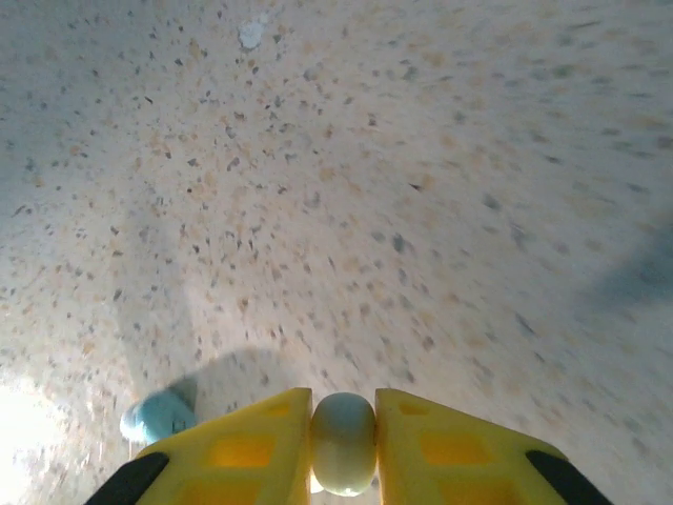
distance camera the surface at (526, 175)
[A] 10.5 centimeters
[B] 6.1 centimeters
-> [A]
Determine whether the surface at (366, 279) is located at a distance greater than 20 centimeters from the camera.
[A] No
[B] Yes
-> [A]
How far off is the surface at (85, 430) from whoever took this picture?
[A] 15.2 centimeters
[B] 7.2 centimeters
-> [A]
